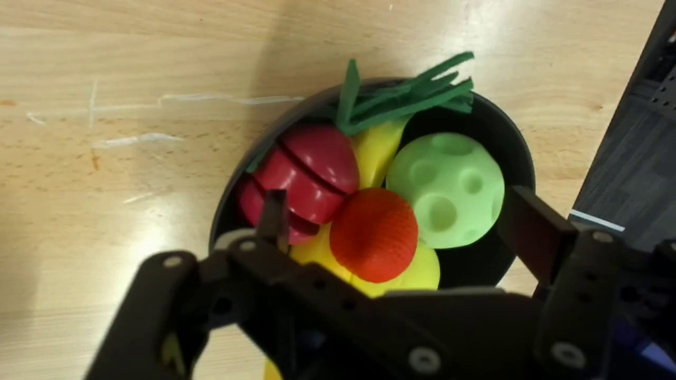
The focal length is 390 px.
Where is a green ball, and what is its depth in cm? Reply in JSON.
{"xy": [444, 174], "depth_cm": 19.0}
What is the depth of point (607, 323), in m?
0.075
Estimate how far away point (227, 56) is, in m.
0.200
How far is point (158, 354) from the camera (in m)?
0.075
